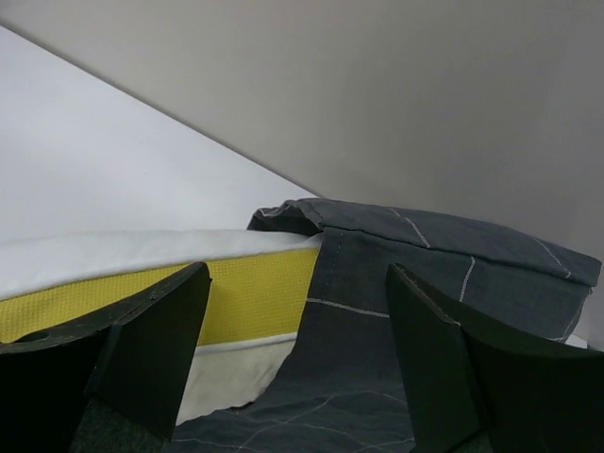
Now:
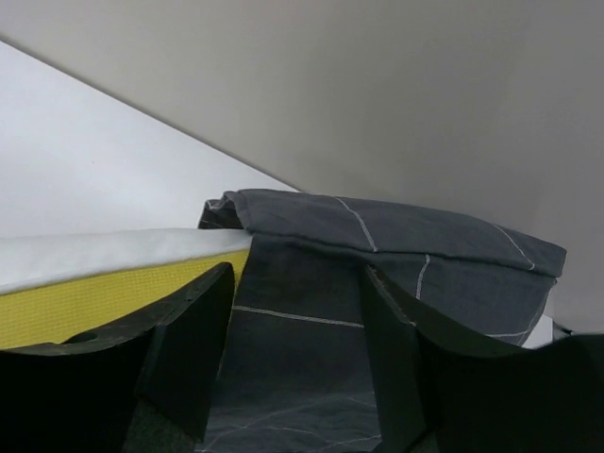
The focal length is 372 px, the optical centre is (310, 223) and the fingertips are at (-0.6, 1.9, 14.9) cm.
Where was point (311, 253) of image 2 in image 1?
[375, 246]
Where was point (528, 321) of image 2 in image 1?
[563, 328]
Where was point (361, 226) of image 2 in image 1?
[414, 229]
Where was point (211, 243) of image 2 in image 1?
[275, 242]
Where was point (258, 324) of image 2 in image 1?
[326, 315]
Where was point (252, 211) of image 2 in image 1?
[320, 212]
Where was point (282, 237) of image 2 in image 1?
[349, 231]
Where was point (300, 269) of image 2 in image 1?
[365, 263]
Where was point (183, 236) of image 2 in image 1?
[248, 237]
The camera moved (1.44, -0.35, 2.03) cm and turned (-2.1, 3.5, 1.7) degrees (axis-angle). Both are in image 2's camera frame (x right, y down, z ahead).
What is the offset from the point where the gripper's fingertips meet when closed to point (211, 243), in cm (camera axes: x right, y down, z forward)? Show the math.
In image 1: (275, 242)
Lens distortion: small
With the camera's turn undone = (275, 242) rotated by (2.1, -3.5, -1.7) degrees = (252, 230)
Disparity in x = 252 - 211 = 41 px
Pixels from centre = 252 - 310 = -58 px
Depth = (focal length × move right - pixels from centre × move ahead) / disparity = (372 × 1.44 - (-58) × 2.03) / 41 = (535.68 - (-117.74)) / 41 = 653.42 / 41 = 15.9 cm
Right of the camera = (x - centre x) × depth / focal length = (211 - 310) × 15.9 / 372 = -4.2 cm
Down from the camera = (y - centre y) × depth / focal length = (243 - 223) × 15.9 / 372 = 0.9 cm
From the fingertips = (right, down, depth) - fingertips = (-4.2, 0.9, 15.9) - (-0.6, 1.9, 14.9) = (-3.6, -1.0, 1.0) cm
Between the fingers? maybe
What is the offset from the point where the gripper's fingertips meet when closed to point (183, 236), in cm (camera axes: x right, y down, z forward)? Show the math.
In image 1: (248, 237)
Lens distortion: small
With the camera's turn undone = (248, 237) rotated by (2.1, -3.5, -1.7) degrees = (225, 226)
Disparity in x = 225 - 183 = 42 px
Pixels from centre = 225 - 310 = -85 px
Depth = (focal length × move right - pixels from centre × move ahead) / disparity = (372 × 1.44 - (-85) × 2.03) / 42 = (535.68 - (-172.55)) / 42 = 708.23 / 42 = 16.9 cm
Right of the camera = (x - centre x) × depth / focal length = (183 - 310) × 16.9 / 372 = -5.8 cm
Down from the camera = (y - centre y) × depth / focal length = (236 - 223) × 16.9 / 372 = 0.6 cm
From the fingertips = (right, down, depth) - fingertips = (-5.8, 0.6, 16.9) - (-0.6, 1.9, 14.9) = (-5.2, -1.3, 2.0) cm
Between the fingers? no
